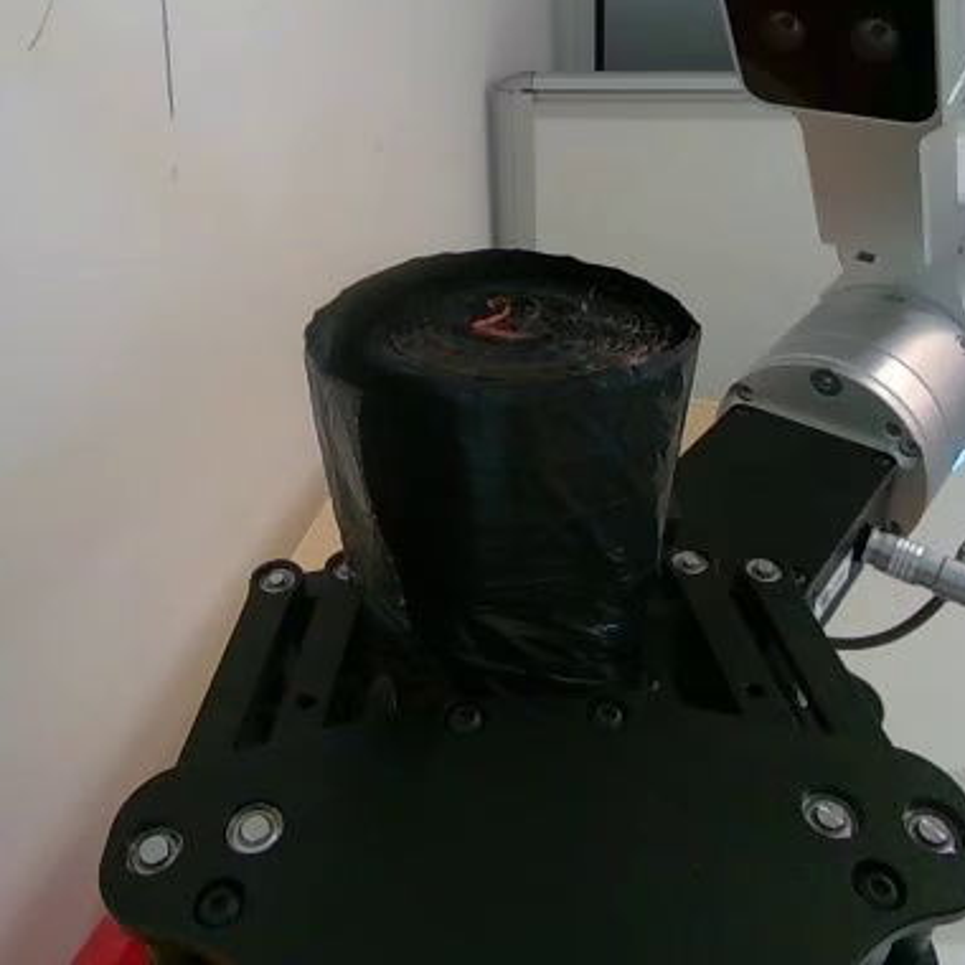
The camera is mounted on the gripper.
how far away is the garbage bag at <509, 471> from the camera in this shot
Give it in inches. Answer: About 4.7 inches
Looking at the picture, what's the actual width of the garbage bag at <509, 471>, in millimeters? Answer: About 47 millimeters
